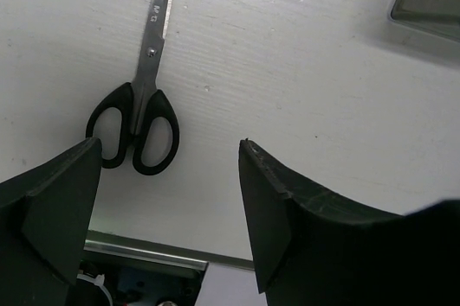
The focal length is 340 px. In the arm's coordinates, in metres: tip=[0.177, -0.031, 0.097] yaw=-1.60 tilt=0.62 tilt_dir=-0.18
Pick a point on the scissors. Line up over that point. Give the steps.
Scissors: at (141, 103)
Where the gripper would land: (160, 99)
Offset right in the image ~ -0.013 m
Offset up in the image ~ -0.002 m
Image right, in the arm's axes = (cos(yaw), sin(yaw)) = (cos(-1.60), sin(-1.60)) = (-0.029, -1.000)
Image up, in the arm's axes = (-sin(yaw), cos(yaw)) = (1.000, -0.029)
Move = offset right * image right + offset up * image up = -0.013 * (-0.029, -1.000) + (-0.002) * (1.000, -0.029) = (-0.002, 0.013) m
New position = tip + move = (0.177, -0.031) + (-0.002, 0.013) = (0.175, -0.018) m
Length of the move = sqrt((-0.002)**2 + 0.013**2) = 0.013 m
Lined up to begin with (within 0.02 m)? 0.013 < 0.02, so yes
